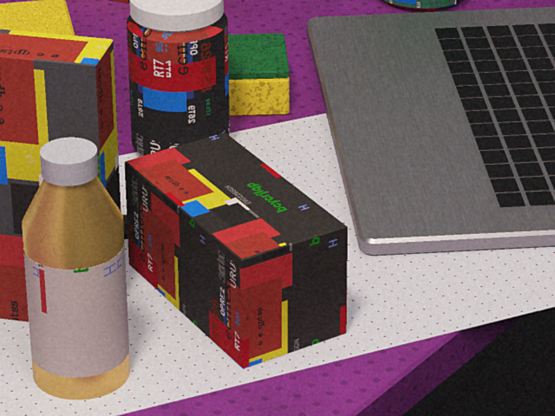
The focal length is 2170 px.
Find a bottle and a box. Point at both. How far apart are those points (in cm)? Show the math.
Bottle: at (75, 277), depth ~ 114.9 cm
Box: at (237, 249), depth ~ 118.7 cm
Gap in the image plane ~ 8.6 cm
Depth gap = 118.7 - 114.9 = 3.8 cm
Straight-line distance = sqrt(gap in the image plane**2 + depth gap**2) = sqrt(8.6**2 + 3.8**2) = 9.4 cm
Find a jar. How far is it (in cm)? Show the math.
Position in the image: (177, 72)
Opposite edges: (129, 78), (228, 75)
Apparent span = sqrt((228 - 129)**2 + (78 - 75)**2) = 99 px
Physical span ~ 6.4 cm
Distance from the camera = focal length * physical span / apparent span = 2170 * 6.4 / 99 = 140.3 cm
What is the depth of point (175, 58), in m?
1.374
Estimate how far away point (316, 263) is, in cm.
120.8
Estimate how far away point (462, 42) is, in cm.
155.5
